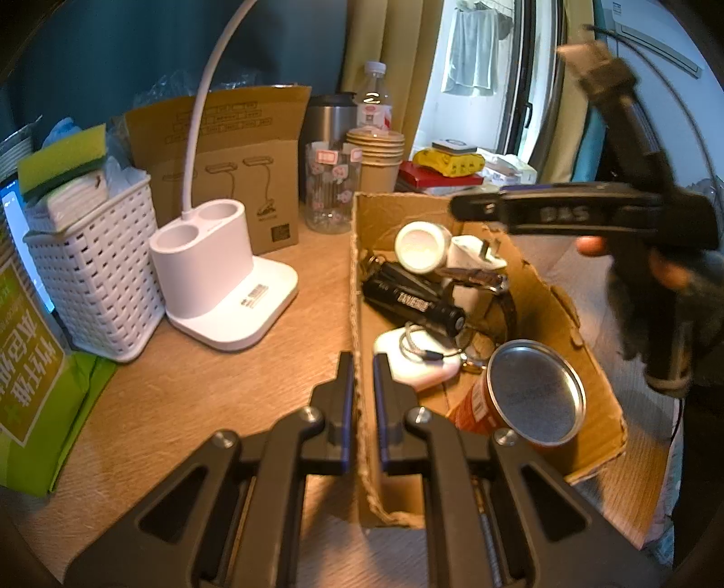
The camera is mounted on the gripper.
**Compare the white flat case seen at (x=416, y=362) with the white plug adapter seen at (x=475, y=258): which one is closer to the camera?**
I'd say the white flat case.

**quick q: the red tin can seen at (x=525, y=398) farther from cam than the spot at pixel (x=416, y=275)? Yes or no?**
No.

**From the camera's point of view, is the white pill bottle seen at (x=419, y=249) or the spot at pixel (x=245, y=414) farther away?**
That would be the white pill bottle seen at (x=419, y=249).

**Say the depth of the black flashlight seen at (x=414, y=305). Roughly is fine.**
0.18 m or so.

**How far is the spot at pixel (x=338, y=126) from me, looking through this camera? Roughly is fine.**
I'd estimate 0.32 m.

